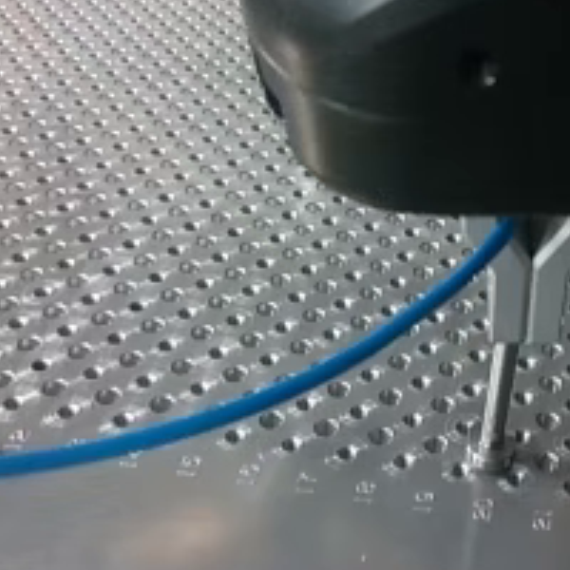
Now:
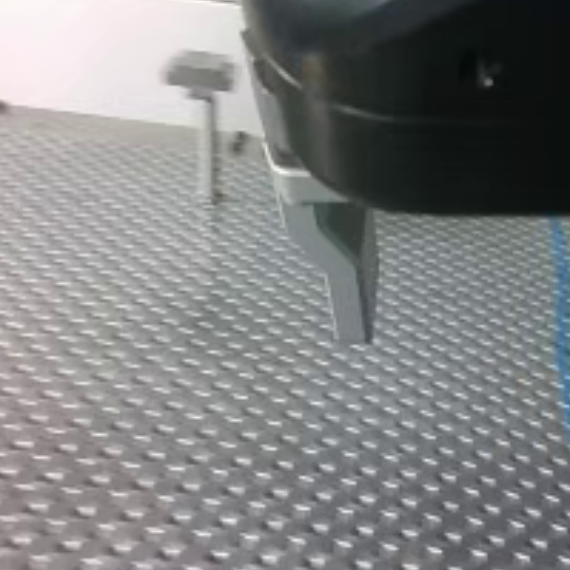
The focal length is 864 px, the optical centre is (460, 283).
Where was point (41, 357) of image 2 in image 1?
[118, 79]
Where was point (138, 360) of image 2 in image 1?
[203, 86]
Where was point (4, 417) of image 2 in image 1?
[78, 119]
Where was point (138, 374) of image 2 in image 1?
[200, 96]
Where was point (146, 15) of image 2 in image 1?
out of view
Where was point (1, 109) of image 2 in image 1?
out of view
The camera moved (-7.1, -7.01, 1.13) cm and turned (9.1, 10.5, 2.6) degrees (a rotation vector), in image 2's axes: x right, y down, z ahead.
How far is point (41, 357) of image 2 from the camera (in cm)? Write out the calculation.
Same point in image 1: (118, 79)
Lens distortion: small
Corrected for the turn = (118, 79) rotated by (-9.1, -10.5, -2.6) degrees = (-77, 228)
Parallax in y = 228 − 357 = -129 px
Pixels from centre = 228 − 283 = -55 px
Depth = (focal length × move down − pixels from centre × move ahead) ÷ parallax = (864 × (-7.01) − (-55) × 1.13) ÷ (-129) = (-6056.64 − (-62.15)) ÷ (-129) = -5994.49 ÷ (-129) = 46.5 cm
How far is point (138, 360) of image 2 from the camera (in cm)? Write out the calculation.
Same point in image 1: (203, 86)
Lens distortion: small
Corrected for the turn = (203, 86) rotated by (-9.1, -10.5, -2.6) degrees = (21, 233)
Parallax in y = 233 − 360 = -127 px
Pixels from centre = 233 − 283 = -50 px
Depth = (focal length × move down − pixels from centre × move ahead) ÷ parallax = (864 × (-7.01) − (-50) × 1.13) ÷ (-127) = (-6056.64 − (-56.5)) ÷ (-127) = -6000.14 ÷ (-127) = 47.2 cm
